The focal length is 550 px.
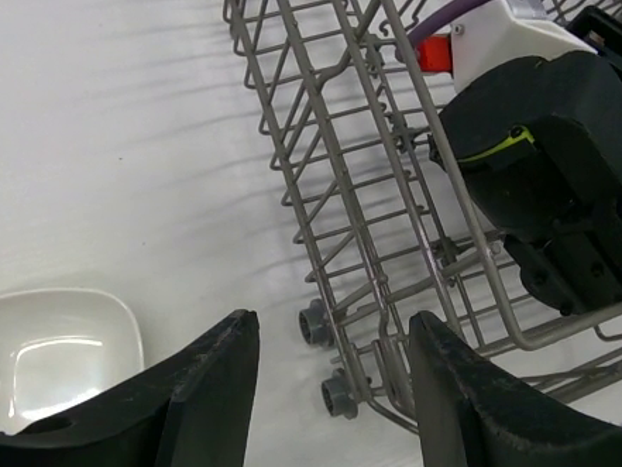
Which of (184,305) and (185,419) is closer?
(185,419)

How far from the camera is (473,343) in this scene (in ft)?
1.405

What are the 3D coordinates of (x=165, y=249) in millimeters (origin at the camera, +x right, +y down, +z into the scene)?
(-104, 12, 409)

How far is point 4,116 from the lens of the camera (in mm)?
414

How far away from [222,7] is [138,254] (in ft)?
0.748

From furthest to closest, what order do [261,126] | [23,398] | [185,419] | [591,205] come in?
1. [261,126]
2. [23,398]
3. [591,205]
4. [185,419]

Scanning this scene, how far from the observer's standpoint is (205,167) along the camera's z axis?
436 millimetres

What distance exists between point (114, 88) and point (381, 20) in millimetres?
233

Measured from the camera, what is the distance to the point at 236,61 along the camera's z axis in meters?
0.471

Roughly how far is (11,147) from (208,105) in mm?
143

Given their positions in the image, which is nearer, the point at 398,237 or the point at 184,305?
the point at 184,305

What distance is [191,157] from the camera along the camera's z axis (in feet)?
1.430

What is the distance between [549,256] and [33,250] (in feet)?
1.086

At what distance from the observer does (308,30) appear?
1.566 feet

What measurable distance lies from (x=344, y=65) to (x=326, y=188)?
0.555ft

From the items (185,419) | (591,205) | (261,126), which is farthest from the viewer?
(261,126)

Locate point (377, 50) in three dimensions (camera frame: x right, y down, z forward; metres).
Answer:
(0.057, -0.156, 0.473)

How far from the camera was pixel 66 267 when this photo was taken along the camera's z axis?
39.0 cm

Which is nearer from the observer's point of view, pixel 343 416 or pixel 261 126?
pixel 343 416

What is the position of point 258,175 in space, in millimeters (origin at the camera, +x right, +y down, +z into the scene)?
(-40, -45, 443)

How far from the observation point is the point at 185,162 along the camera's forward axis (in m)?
0.433

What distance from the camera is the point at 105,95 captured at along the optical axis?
436mm

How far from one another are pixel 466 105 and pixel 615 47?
105 millimetres
